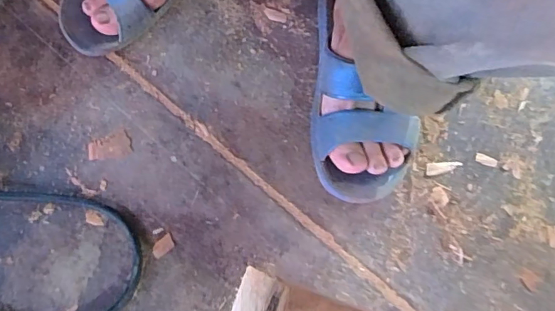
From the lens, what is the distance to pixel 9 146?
42.4cm

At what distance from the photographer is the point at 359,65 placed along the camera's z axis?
383 mm

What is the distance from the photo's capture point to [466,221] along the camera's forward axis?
49.7 centimetres

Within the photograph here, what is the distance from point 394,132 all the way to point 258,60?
15.5cm

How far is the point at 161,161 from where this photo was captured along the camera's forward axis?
17.75 inches

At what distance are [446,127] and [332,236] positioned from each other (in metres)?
0.169

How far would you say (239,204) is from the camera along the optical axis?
1.500ft

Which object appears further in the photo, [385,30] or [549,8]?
[385,30]

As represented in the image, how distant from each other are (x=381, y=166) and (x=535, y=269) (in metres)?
0.189

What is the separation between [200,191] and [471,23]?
0.890 ft

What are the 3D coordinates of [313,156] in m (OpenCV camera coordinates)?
(0.032, 0.000, 0.463)

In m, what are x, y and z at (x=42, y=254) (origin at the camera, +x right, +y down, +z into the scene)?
(-0.221, 0.093, 0.414)

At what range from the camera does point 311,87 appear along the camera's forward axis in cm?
49.5

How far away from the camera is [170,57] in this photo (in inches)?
18.59

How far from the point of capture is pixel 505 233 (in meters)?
0.504

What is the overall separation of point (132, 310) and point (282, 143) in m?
0.214

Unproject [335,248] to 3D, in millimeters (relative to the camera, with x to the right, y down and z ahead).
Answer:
(52, 88, 465)

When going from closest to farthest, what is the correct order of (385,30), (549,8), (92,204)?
1. (549,8)
2. (385,30)
3. (92,204)

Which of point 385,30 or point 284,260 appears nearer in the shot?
point 385,30

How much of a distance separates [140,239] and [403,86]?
0.882 ft

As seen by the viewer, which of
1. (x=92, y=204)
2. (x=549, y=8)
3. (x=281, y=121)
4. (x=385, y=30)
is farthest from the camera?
(x=281, y=121)

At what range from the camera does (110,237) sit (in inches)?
16.86

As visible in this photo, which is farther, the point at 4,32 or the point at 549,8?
the point at 4,32
